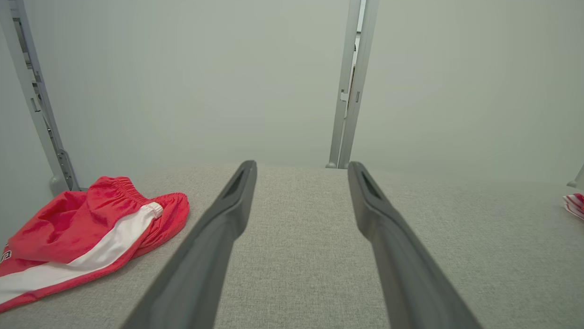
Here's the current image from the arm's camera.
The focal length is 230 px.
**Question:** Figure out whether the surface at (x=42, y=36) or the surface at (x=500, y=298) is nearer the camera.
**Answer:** surface at (x=500, y=298)

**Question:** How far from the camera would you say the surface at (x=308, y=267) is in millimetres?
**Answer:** 271

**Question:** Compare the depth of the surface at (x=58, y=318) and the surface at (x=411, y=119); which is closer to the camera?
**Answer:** surface at (x=58, y=318)

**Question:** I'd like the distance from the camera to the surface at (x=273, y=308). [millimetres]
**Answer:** 231

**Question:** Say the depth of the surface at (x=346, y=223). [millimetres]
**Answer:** 341

